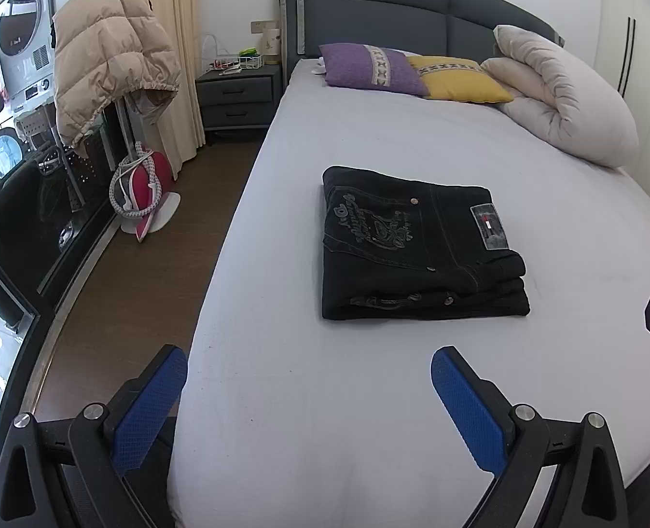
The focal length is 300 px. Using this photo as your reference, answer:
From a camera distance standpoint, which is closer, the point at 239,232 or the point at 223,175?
the point at 239,232

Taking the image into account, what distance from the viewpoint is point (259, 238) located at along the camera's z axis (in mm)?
385

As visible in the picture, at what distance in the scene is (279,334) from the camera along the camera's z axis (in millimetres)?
292

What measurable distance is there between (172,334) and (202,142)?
49.15 inches

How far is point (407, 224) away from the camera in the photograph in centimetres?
37.2

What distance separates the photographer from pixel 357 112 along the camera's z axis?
78.1 cm

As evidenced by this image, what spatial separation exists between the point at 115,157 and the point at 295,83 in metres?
0.969

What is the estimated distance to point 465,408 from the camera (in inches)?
3.22

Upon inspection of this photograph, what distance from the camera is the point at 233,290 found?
1.070 ft

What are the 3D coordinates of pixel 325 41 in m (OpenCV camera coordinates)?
(0.020, -1.357, 1.481)

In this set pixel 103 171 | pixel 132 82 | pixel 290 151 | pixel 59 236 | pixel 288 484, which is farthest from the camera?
pixel 103 171

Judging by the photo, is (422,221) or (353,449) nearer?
(353,449)

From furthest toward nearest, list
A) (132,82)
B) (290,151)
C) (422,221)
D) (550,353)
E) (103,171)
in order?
(103,171) → (132,82) → (290,151) → (422,221) → (550,353)

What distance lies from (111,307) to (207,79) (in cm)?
132.9

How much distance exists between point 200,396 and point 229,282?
13.7 centimetres

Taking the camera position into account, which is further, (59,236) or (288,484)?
(59,236)

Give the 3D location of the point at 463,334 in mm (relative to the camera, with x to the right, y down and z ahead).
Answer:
(149, 75, 294)

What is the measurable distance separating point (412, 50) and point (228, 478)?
2.110 meters

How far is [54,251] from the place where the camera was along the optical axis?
0.923 meters

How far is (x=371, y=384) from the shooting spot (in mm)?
259

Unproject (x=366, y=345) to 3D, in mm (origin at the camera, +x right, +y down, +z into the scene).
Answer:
(41, 80, 287)

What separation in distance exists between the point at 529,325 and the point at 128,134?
1398 mm

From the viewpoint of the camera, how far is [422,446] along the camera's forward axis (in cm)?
21.7
